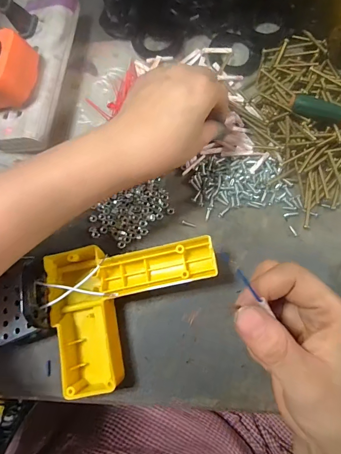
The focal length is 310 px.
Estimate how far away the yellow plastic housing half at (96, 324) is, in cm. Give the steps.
Edges: (44, 272), (218, 272)
Real size ≈ 14.7 cm
Apparent size = 218 - 44 = 174 px
Depth = focal length × real size / apparent size = 310 × 14.7 / 174 = 26.2 cm
